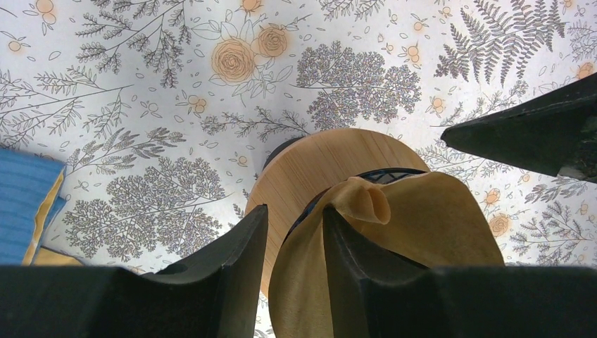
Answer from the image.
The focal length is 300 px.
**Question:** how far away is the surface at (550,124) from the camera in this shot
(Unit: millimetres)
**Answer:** 120 millimetres

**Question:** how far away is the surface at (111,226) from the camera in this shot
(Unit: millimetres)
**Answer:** 291 millimetres

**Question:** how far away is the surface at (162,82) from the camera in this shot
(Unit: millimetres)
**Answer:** 274 millimetres

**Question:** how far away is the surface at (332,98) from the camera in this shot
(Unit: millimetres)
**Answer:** 301 millimetres

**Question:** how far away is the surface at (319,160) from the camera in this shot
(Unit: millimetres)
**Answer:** 162 millimetres

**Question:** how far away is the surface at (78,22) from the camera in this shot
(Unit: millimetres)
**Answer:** 255 millimetres

